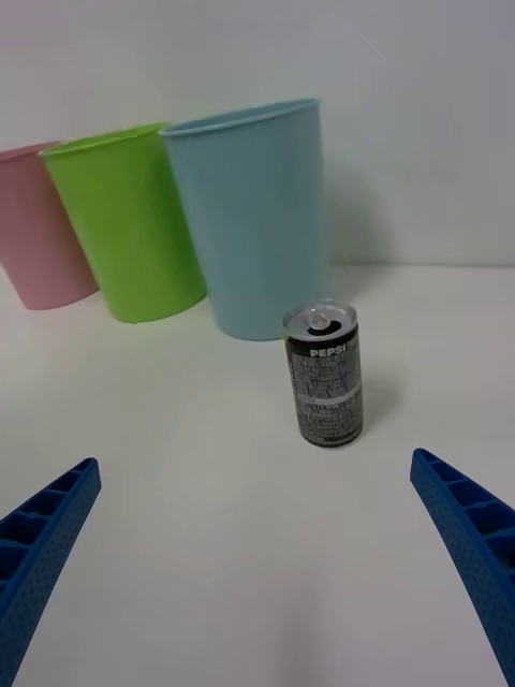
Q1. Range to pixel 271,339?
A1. 47.2 centimetres

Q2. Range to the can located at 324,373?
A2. 28.4 centimetres

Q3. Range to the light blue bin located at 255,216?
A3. 39.6 centimetres

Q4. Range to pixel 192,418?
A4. 38.4 centimetres

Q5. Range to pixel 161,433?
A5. 37.4 centimetres

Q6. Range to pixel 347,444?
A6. 32.4 centimetres

